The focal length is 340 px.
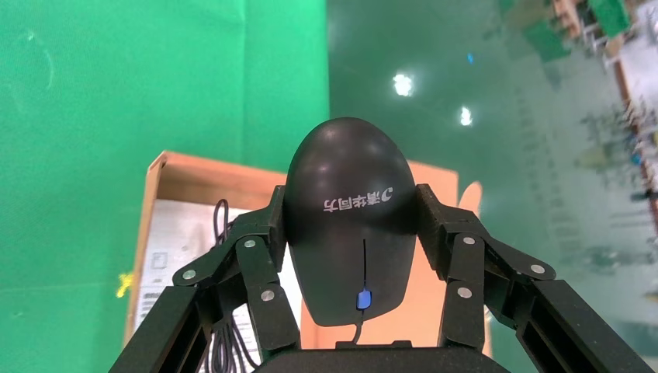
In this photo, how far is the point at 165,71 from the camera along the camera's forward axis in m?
0.303

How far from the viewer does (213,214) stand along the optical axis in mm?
293

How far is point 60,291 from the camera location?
0.745 ft

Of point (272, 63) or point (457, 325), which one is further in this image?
point (272, 63)

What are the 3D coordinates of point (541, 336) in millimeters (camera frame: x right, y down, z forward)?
(59, 41, 93)

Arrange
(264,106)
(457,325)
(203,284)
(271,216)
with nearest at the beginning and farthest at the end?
1. (457,325)
2. (203,284)
3. (271,216)
4. (264,106)

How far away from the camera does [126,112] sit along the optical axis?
0.903 feet

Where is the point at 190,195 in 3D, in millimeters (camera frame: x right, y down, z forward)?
(-120, 4, 287)

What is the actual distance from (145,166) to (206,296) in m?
0.217

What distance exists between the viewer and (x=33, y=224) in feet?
0.735

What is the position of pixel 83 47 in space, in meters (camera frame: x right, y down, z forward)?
(-0.193, -0.111, 0.262)

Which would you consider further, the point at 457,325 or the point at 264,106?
the point at 264,106

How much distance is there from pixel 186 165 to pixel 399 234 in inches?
6.56

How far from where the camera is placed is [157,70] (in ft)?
0.978

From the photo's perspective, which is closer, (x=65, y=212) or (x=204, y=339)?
(x=204, y=339)

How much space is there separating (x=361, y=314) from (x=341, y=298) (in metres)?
0.013

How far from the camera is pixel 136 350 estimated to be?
7.7cm

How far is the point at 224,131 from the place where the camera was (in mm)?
332

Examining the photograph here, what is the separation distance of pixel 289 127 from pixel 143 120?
15.3cm

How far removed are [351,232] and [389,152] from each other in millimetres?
36

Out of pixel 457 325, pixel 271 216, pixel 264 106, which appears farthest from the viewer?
pixel 264 106

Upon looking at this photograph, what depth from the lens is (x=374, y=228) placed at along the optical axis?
0.134m

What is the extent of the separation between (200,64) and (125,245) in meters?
0.181
